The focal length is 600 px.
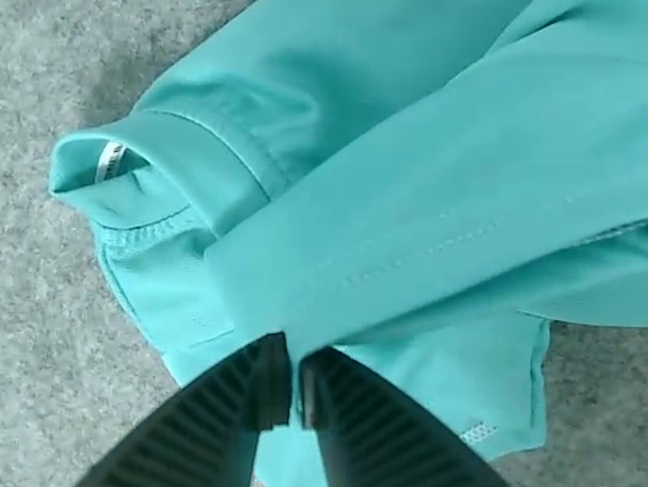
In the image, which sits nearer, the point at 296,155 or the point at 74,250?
the point at 296,155

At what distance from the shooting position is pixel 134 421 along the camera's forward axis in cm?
23.0

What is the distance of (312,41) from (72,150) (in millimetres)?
76

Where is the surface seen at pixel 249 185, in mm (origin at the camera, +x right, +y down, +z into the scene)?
(-20, -15, 160)

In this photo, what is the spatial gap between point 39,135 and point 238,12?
0.259 ft

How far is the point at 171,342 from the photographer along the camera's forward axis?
0.192 m

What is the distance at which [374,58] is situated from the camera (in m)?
0.172

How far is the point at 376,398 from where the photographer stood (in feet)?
0.357

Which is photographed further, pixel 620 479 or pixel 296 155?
pixel 620 479

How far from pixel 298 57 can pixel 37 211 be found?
10.9cm

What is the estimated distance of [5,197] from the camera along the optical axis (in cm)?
20.8

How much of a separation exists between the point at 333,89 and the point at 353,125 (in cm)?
1.1

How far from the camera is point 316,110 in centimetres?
16.8

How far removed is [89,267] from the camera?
213 millimetres

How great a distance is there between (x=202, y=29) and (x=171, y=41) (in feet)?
0.036

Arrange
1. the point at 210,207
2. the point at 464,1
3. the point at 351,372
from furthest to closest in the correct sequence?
the point at 464,1 > the point at 210,207 > the point at 351,372

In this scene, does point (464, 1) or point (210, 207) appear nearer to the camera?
point (210, 207)

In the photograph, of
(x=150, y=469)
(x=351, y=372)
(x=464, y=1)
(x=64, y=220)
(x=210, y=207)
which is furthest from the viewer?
(x=64, y=220)

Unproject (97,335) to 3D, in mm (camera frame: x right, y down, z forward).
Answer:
(-83, 34, 220)

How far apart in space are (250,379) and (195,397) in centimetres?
1.2

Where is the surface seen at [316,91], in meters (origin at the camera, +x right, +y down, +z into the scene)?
(-0.002, -0.043, 0.168)

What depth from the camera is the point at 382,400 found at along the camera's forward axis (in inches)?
4.25

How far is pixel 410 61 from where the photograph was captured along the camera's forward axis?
0.175 metres
